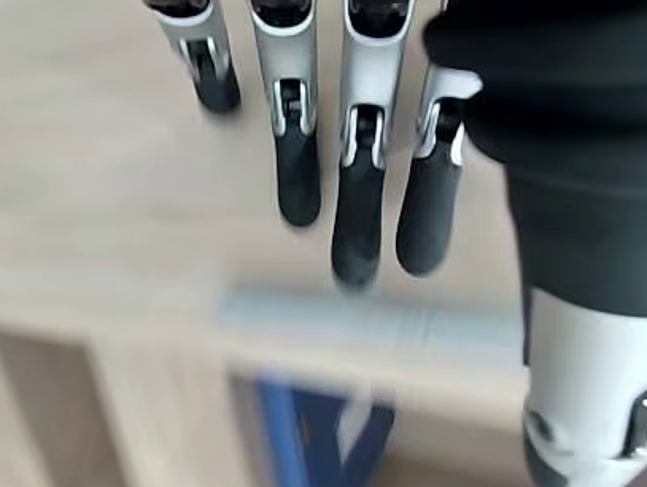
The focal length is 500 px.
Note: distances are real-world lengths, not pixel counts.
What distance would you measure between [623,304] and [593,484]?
0.04m

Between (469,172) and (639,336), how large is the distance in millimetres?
102

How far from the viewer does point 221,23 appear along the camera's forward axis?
0.14 meters

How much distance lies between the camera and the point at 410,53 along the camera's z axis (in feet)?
0.51

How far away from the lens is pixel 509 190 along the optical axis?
7.3cm

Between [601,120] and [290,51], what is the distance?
0.293 feet

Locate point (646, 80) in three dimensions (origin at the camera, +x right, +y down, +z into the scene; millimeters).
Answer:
(35, -17, 54)

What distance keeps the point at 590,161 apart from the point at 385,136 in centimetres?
7.8

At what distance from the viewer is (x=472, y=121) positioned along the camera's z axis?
0.07 meters

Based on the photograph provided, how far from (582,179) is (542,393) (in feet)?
0.14

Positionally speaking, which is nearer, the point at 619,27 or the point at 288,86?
the point at 619,27

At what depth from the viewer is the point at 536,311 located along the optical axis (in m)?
0.08

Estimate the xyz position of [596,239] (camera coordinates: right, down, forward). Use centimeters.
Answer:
(3.6, 0.0, 6.5)

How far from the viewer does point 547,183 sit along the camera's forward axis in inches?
2.60

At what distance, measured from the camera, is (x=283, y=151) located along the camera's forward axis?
0.15 meters

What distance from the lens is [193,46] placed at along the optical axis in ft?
0.48

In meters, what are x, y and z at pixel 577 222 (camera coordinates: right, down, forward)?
(0.034, -0.003, 0.066)

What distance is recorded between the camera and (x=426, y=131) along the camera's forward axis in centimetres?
13.5

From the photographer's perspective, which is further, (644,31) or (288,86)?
(288,86)

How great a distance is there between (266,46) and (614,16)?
9.9cm
